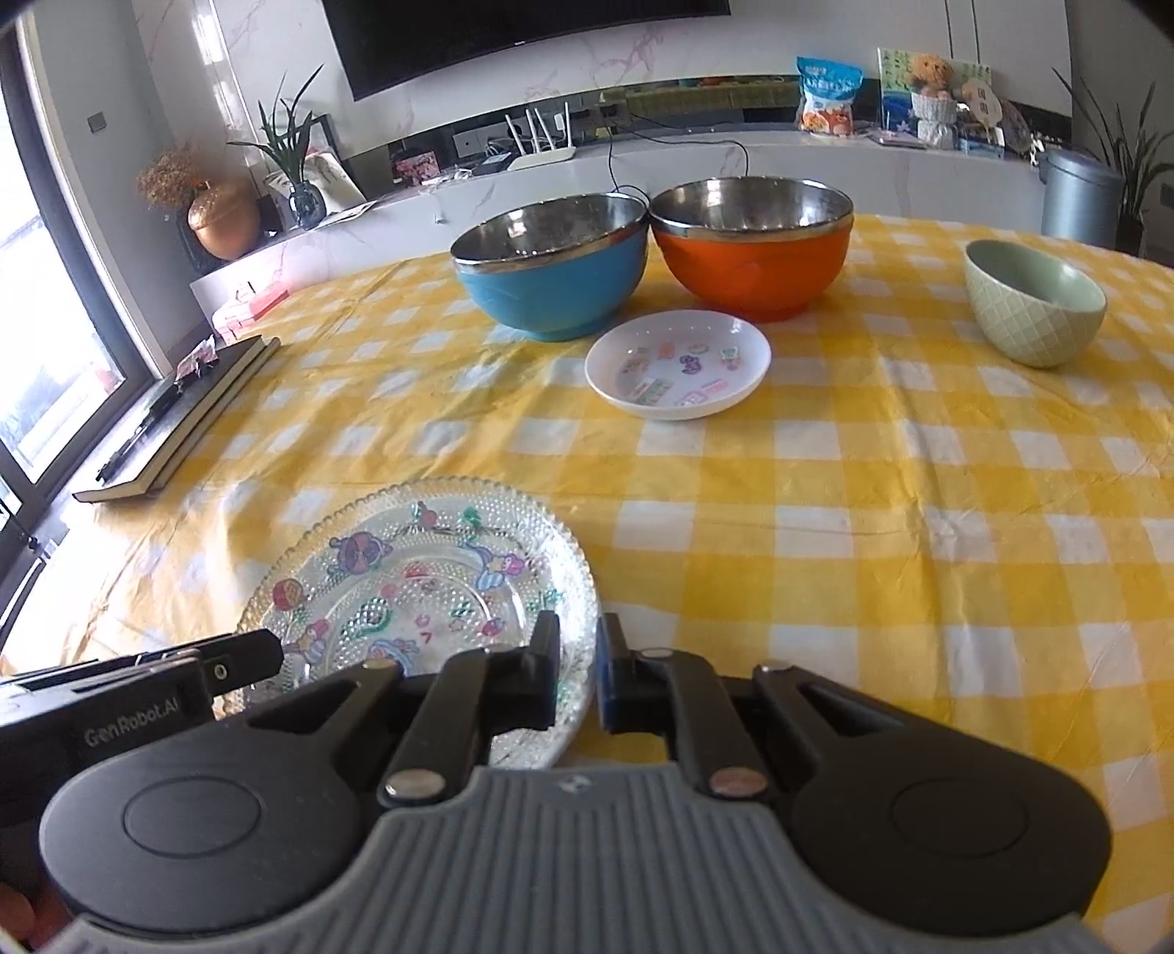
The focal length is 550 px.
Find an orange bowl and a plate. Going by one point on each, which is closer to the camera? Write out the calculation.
Orange bowl: pixel (756, 246), depth ≈ 25.9 cm
Plate: pixel (666, 365), depth ≈ 29.6 cm
Compare the depths: 25.9 < 29.6
Answer: orange bowl
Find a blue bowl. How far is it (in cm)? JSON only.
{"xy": [548, 269], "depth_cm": 28.5}
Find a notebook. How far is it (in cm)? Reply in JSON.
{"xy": [152, 452], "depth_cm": 34.7}
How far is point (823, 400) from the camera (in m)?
0.255
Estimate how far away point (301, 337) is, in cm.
48.9
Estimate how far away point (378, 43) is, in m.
1.228
